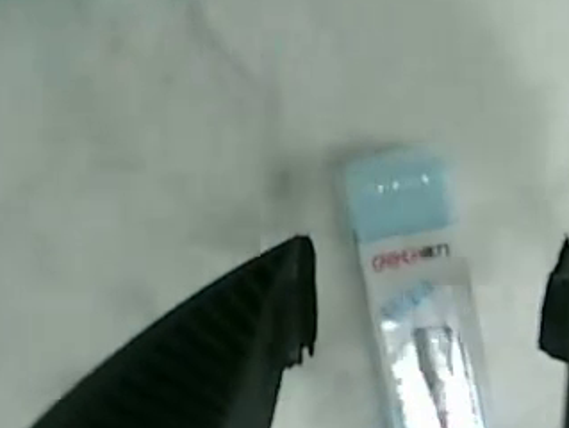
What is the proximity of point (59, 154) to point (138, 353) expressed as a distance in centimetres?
5.6

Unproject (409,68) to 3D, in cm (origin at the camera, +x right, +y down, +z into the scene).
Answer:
(2.3, -2.7, 14.8)

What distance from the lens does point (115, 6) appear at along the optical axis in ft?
0.472

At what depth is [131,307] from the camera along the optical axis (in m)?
0.158

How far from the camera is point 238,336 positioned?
112mm

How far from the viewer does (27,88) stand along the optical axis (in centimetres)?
14.9

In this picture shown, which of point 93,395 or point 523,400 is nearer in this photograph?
point 93,395

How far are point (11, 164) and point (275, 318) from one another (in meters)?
0.061

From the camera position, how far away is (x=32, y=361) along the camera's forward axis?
160mm

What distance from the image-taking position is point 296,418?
0.542ft

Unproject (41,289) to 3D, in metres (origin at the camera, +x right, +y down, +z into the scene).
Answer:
(-0.045, 0.014, 0.157)

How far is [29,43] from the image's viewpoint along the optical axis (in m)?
0.146

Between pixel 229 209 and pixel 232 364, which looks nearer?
pixel 232 364

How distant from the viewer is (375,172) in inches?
5.84

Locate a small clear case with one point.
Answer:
(421, 368)

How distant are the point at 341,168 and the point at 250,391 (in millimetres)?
57

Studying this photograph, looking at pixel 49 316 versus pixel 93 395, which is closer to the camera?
pixel 93 395

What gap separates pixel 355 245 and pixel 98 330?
51mm
